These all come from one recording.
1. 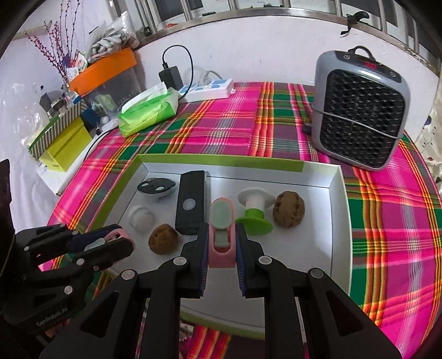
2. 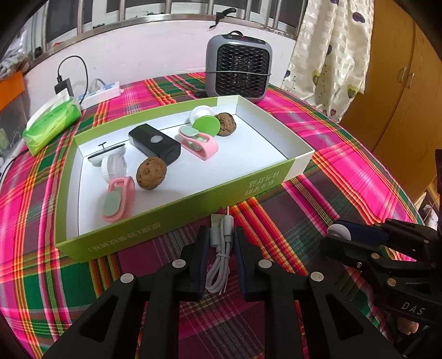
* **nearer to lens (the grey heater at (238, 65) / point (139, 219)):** point (139, 219)
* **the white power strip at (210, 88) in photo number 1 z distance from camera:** 33.5 centimetres
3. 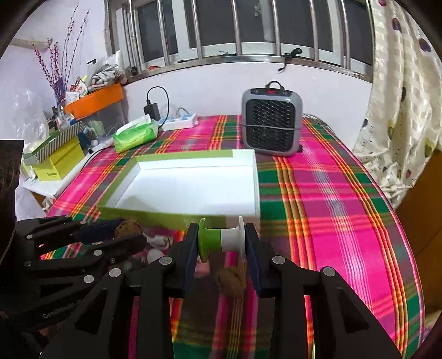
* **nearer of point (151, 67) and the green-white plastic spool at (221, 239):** the green-white plastic spool at (221, 239)
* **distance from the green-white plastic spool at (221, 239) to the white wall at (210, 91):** 58.8 centimetres
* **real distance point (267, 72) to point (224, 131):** 27.9 centimetres
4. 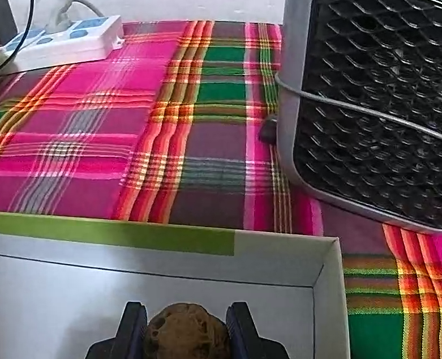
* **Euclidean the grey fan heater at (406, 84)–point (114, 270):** 14.4 centimetres
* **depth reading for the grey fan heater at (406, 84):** 11.6 centimetres
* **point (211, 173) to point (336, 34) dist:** 10.5 centimetres
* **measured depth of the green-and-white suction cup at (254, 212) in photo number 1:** 13.2 centimetres
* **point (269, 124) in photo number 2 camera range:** 19.8 centimetres
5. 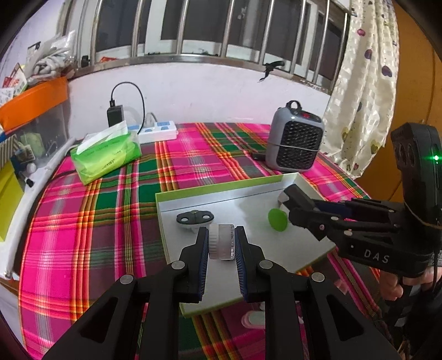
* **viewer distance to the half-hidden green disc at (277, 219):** 21.5 centimetres
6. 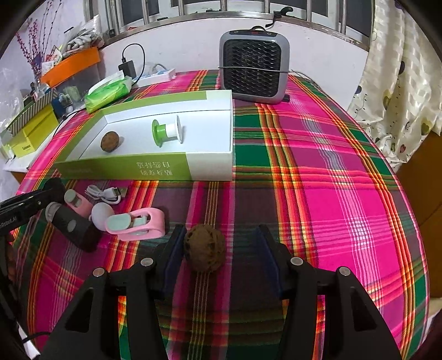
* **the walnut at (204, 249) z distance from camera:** 10.0 centimetres
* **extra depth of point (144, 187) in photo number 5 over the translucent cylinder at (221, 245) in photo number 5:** 14.0 centimetres
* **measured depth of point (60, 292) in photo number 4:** 13.7 centimetres
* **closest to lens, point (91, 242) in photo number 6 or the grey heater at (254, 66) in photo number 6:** point (91, 242) in photo number 6
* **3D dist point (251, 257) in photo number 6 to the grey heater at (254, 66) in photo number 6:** 26.1 centimetres
